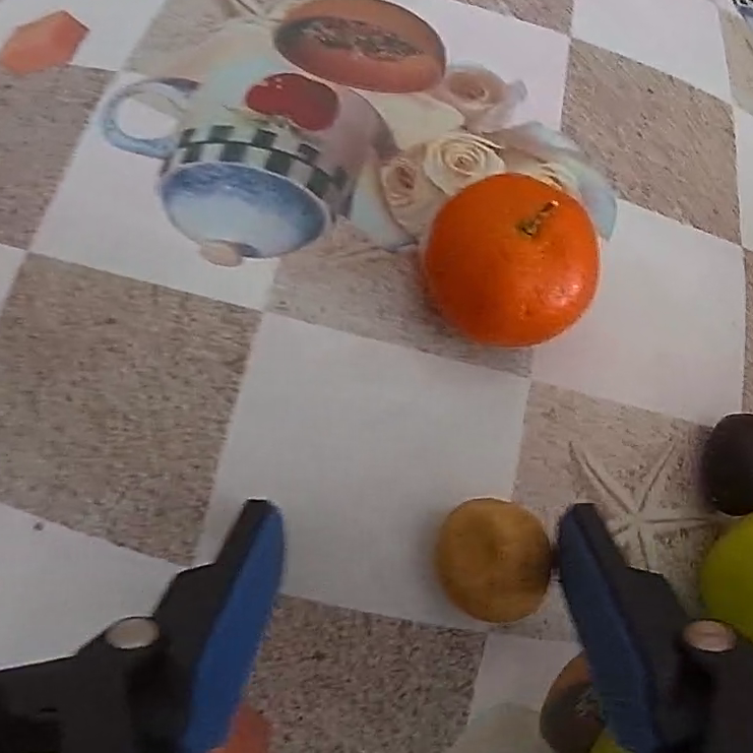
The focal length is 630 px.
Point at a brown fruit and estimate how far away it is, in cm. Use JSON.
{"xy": [491, 544], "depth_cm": 11.8}
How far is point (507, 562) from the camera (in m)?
0.116
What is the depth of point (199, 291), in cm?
14.3
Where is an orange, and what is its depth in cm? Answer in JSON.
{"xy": [513, 254], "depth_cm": 12.6}
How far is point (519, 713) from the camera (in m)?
0.125
